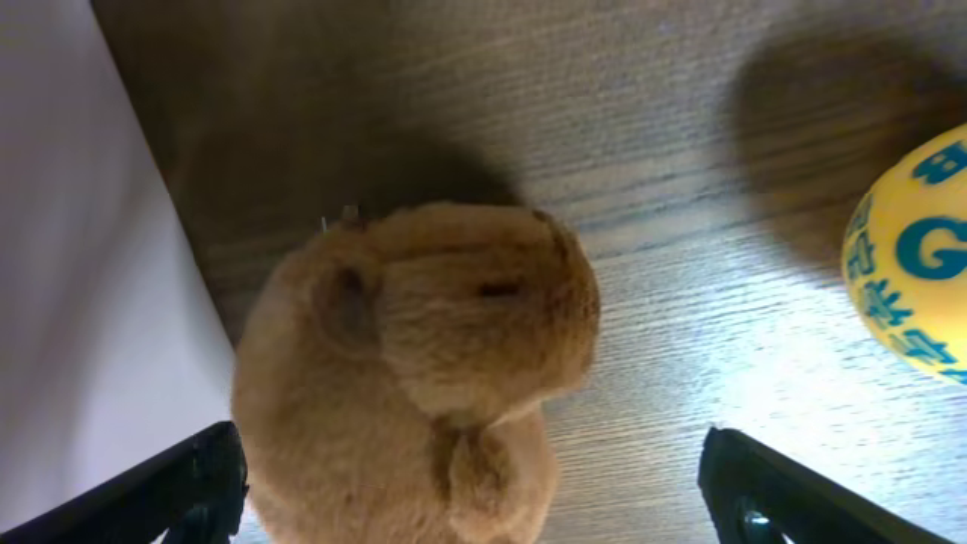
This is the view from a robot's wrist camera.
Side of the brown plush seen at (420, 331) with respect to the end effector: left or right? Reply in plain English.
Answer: Should be left.
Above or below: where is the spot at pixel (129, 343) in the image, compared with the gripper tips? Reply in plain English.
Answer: The spot at pixel (129, 343) appears above the gripper tips in the image.
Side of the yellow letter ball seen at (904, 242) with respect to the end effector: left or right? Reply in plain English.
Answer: Should be right.
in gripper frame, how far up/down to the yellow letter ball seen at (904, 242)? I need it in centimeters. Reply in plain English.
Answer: Move 3.2 cm up.
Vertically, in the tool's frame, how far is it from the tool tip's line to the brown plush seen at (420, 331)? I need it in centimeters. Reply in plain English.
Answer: You need 1.9 cm up.
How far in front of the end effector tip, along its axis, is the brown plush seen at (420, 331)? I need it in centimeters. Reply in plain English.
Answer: Still 1.2 cm.
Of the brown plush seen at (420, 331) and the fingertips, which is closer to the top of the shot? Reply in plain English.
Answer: The brown plush seen at (420, 331) is closer to the top edge than the fingertips.
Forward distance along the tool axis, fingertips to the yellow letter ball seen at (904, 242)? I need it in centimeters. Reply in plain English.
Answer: Estimated 3.0 cm.
